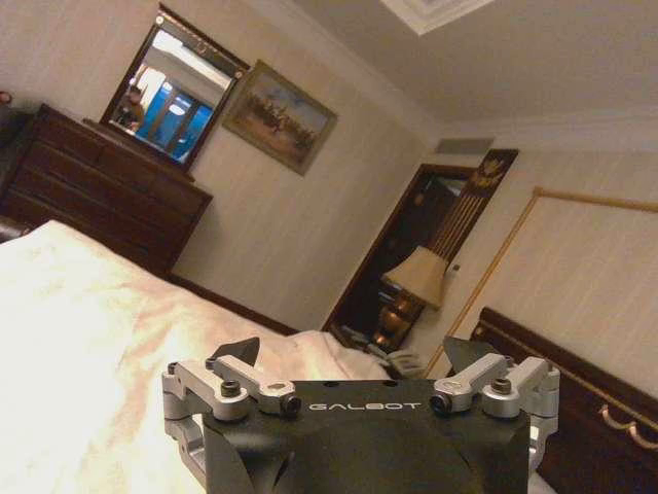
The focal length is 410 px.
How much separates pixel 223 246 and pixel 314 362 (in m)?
2.09

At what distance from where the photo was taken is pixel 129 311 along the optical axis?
3.705 ft

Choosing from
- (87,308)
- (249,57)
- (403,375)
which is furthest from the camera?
(249,57)

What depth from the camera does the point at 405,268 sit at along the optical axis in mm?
2608

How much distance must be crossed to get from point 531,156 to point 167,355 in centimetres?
253.6

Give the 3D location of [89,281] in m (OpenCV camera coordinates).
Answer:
(-0.693, 0.086, 1.167)

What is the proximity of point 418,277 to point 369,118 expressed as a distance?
168.8 cm

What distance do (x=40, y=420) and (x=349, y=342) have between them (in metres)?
2.00

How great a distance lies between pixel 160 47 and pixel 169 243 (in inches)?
55.30

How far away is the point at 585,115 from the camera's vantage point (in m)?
2.37

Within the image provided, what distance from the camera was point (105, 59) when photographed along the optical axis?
2.82 metres

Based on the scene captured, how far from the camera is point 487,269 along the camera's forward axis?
8.166ft

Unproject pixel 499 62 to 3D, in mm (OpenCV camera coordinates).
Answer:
(1011, -1127, 2392)

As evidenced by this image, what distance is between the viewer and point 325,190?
3594 mm

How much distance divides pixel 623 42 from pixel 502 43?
0.60 meters

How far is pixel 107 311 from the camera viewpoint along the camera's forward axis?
1.06m

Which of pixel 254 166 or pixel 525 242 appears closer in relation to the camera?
pixel 525 242

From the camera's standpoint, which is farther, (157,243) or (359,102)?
(359,102)

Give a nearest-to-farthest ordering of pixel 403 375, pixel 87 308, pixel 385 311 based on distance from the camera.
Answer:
1. pixel 87 308
2. pixel 403 375
3. pixel 385 311

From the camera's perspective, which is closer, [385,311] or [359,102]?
[385,311]

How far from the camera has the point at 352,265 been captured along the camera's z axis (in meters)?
3.86

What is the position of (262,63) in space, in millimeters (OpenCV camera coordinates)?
(-520, -1470, 3150)

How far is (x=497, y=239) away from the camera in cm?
255.0
